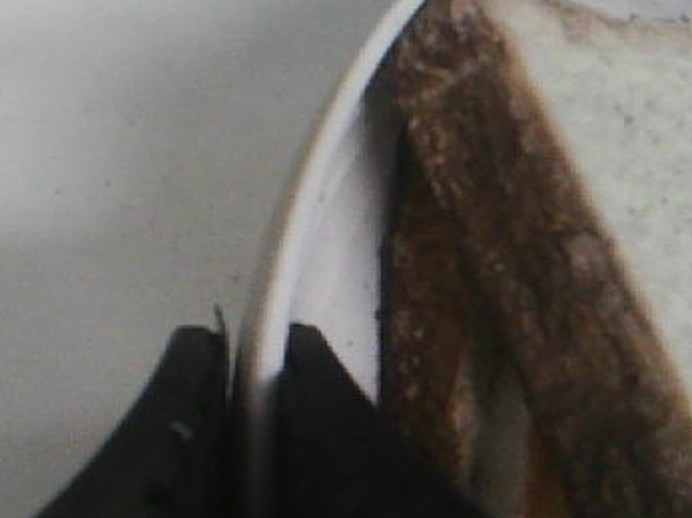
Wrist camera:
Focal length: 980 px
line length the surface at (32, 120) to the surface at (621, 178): 12.3 cm
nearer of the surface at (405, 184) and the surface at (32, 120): the surface at (405, 184)
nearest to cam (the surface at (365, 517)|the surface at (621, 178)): the surface at (365, 517)
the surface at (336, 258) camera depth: 15.2 cm
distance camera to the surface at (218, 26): 24.4 cm
